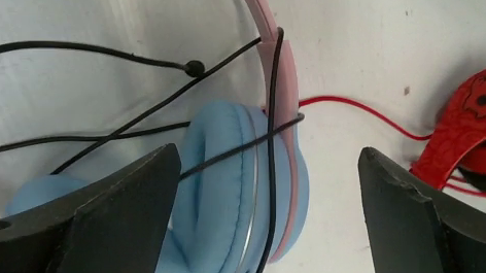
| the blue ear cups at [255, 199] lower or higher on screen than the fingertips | lower |
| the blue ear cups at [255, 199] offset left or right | left: 0.006 m |
